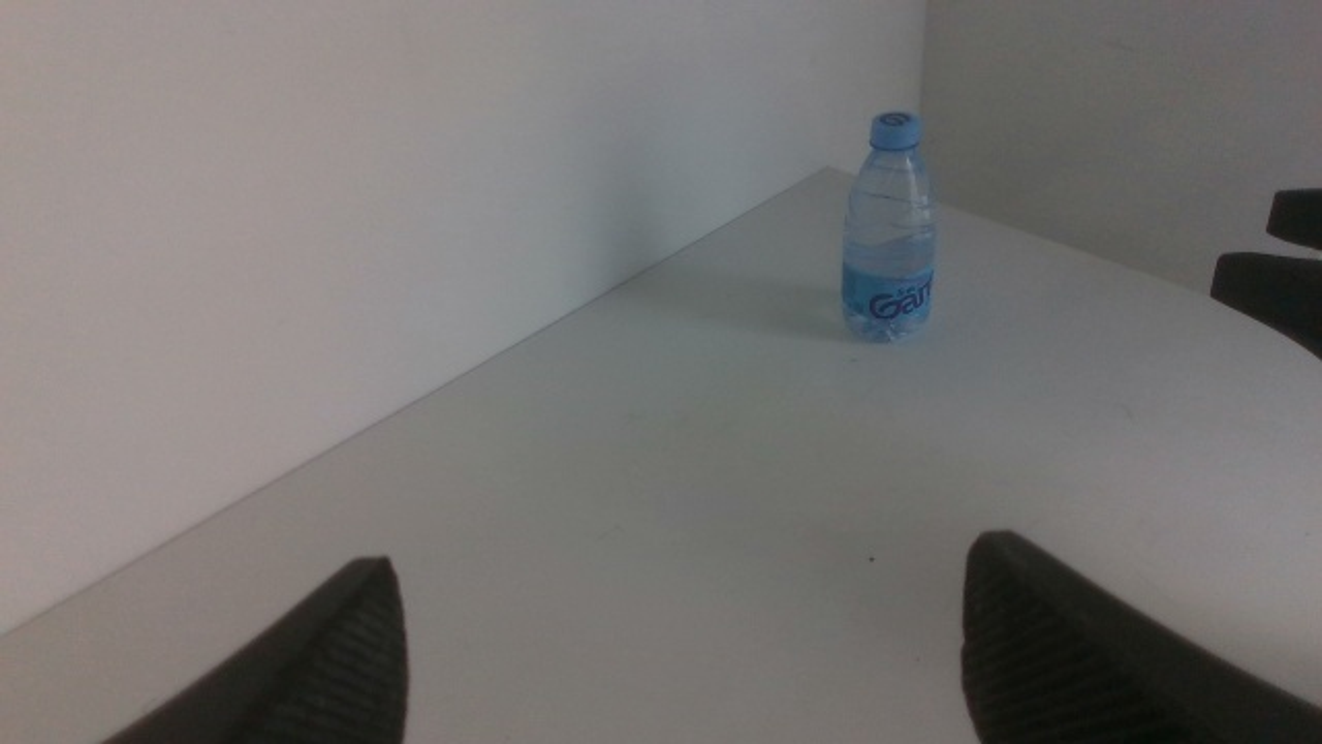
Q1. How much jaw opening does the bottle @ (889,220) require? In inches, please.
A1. 2.4 inches

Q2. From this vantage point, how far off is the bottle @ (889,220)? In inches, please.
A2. 24.5 inches

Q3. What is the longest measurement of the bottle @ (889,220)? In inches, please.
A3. 6.3 inches

